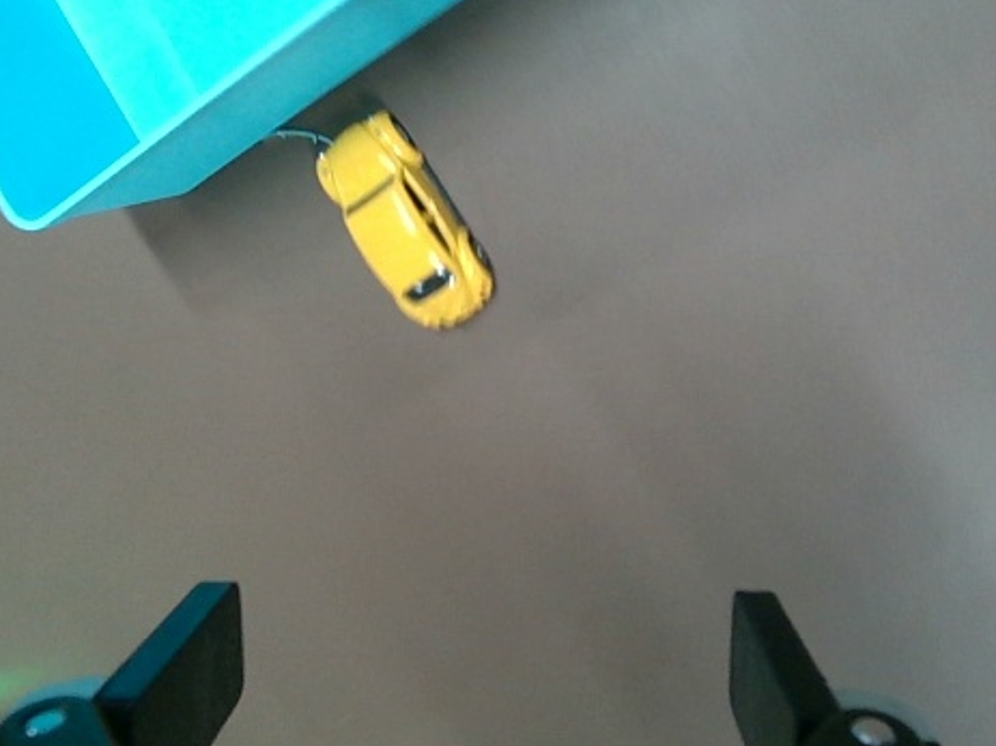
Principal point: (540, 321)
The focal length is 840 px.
Prompt: In the camera's frame, with x forward, y left, z up, what is the (x, y, z) position of the yellow beetle car in cm?
Response: (39.2, 6.2, 4.4)

